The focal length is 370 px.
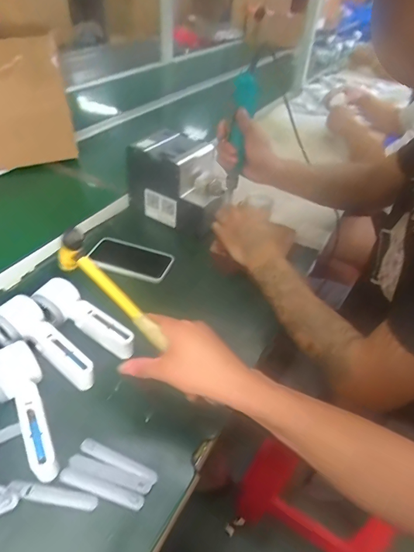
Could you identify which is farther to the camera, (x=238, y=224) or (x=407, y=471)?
(x=238, y=224)

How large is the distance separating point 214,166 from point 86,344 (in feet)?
1.426

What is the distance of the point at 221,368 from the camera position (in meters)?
0.391

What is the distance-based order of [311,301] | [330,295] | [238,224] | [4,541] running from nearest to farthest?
1. [4,541]
2. [311,301]
3. [238,224]
4. [330,295]

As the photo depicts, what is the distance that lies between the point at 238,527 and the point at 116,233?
0.880m

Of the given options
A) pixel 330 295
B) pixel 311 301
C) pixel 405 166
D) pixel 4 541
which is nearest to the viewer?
pixel 4 541

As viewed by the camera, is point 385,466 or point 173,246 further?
point 173,246

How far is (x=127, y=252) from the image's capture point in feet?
2.307

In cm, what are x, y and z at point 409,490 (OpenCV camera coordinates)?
(19.4, 20.5, 35.6)

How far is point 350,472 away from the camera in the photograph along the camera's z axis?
370 mm

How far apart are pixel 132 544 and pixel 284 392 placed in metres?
0.213

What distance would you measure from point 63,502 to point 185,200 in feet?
1.672

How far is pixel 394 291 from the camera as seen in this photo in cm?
51.2

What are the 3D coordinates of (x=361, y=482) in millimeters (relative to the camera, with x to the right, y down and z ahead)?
(153, 205, 369)

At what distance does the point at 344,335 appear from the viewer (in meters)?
0.491

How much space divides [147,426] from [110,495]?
0.271 ft

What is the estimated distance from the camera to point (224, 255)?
66.4 centimetres

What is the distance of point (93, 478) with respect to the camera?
406 mm

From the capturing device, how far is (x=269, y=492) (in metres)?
1.058

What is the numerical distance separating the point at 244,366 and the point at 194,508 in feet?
2.727

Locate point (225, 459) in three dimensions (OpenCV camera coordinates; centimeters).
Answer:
(5.3, 53.2, 107.6)

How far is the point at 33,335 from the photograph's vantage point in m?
0.489

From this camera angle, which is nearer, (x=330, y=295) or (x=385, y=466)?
(x=385, y=466)
